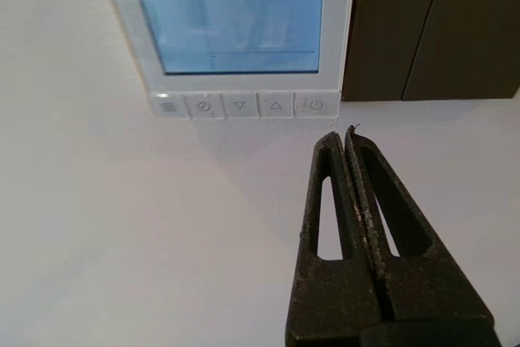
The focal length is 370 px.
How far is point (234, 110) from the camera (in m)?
0.17
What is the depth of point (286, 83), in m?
0.15
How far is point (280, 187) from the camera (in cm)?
24.7
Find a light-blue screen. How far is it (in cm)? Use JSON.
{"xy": [232, 10], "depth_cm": 13.2}
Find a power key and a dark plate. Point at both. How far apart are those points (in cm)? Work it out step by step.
Power key: pixel (316, 106), depth ≈ 16.4 cm
Dark plate: pixel (409, 28), depth ≈ 14.3 cm
Gap in the image plane ≈ 4.4 cm
Depth gap = 16.4 - 14.3 = 2.1 cm
Straight-line distance = √(gap in the image plane² + depth gap²) = √(4.4² + 2.1²) = 4.9 cm
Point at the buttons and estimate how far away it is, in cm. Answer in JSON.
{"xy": [246, 106], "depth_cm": 16.5}
